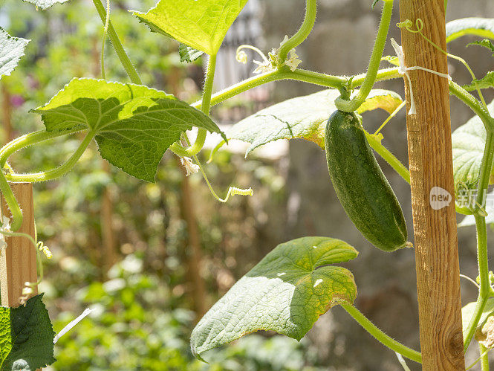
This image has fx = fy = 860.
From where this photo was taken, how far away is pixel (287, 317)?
78.1 centimetres
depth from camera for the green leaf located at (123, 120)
72.7 centimetres
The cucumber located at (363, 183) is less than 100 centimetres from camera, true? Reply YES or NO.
YES
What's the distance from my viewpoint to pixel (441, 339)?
78.9 centimetres
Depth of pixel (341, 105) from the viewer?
75.7 centimetres
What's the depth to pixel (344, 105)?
75.5 centimetres
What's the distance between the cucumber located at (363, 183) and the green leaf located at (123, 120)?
21.6 centimetres
